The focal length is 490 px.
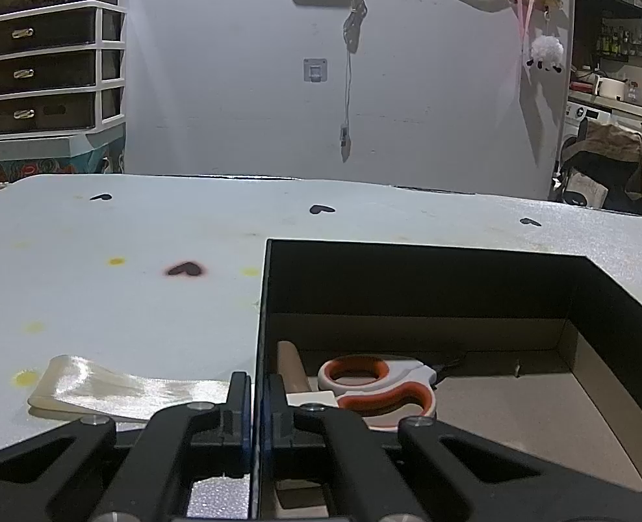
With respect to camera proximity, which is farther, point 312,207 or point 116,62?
point 116,62

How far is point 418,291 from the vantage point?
268 mm

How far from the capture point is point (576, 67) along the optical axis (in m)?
2.936

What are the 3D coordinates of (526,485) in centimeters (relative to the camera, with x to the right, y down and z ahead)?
(3.4, 3.5, 6.7)

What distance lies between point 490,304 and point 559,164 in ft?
3.610

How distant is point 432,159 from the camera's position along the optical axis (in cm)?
118.7

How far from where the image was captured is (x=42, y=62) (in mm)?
839

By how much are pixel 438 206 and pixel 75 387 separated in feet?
1.511

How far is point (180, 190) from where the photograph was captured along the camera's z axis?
547mm

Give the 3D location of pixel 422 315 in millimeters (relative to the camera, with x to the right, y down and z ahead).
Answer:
(59, 31, 275)

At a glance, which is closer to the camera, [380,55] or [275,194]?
[275,194]

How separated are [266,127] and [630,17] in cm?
293.7

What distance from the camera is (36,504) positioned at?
0.055 meters

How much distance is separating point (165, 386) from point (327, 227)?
10.78 inches

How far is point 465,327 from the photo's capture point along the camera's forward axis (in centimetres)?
27.9

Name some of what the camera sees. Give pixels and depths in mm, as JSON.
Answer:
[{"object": "shiny ribbon strip", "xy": [124, 389], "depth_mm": 223}, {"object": "black box", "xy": [637, 311], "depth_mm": 215}]

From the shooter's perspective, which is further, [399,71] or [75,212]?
[399,71]

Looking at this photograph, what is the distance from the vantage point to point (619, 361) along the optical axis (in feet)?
0.748
